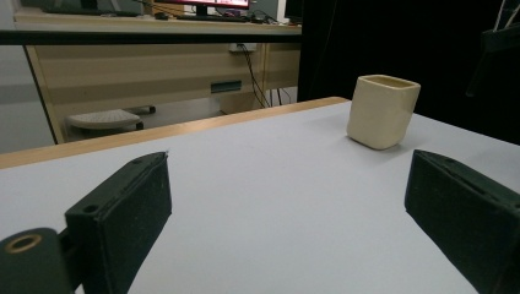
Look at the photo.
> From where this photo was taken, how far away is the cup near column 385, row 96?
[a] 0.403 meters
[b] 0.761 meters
a
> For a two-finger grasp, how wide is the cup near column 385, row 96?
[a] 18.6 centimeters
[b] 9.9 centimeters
b
